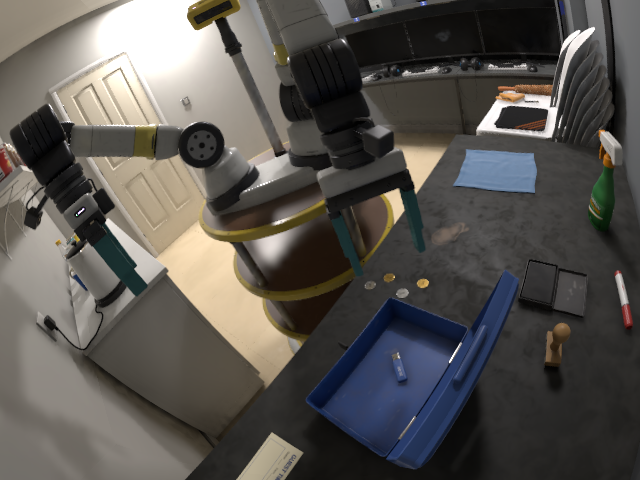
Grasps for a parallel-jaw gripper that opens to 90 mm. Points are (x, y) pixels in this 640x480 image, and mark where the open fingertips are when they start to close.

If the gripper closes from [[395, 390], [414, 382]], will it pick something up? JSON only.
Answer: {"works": false, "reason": "misses"}

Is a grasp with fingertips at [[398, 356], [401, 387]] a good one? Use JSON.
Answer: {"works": false, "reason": "finger_hits_object"}

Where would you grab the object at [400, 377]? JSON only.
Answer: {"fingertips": [[387, 371], [410, 364]]}

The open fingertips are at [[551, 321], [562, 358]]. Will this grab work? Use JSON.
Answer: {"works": true}

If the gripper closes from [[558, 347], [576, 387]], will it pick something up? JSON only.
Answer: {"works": false, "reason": "finger_hits_object"}

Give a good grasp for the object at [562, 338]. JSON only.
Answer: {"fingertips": [[544, 336], [571, 338]]}

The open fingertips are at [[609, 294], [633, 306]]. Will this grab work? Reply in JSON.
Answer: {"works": true}

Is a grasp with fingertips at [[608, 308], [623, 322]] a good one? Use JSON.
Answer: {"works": false, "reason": "finger_hits_object"}

